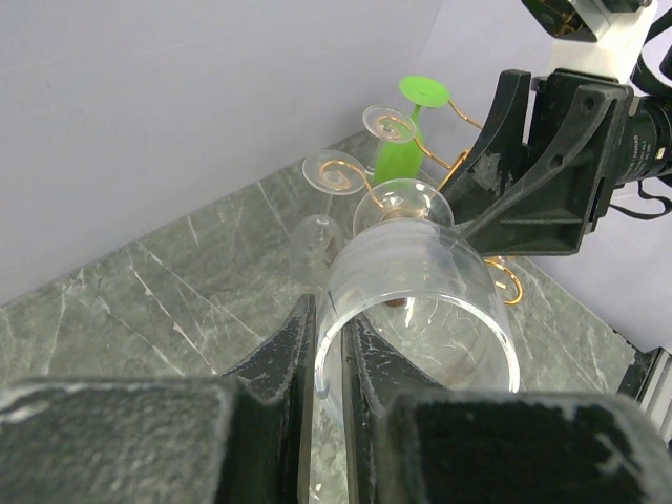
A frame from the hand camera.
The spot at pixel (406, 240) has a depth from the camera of 6.1 inches.
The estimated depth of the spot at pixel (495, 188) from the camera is 11.6 inches.
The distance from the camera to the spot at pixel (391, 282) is 5.3 inches.
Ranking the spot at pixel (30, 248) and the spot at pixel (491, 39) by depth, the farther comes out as the spot at pixel (491, 39).
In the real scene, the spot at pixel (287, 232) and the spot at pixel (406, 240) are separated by 22.8 inches, point to point.
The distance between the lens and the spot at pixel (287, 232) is 28.5 inches.
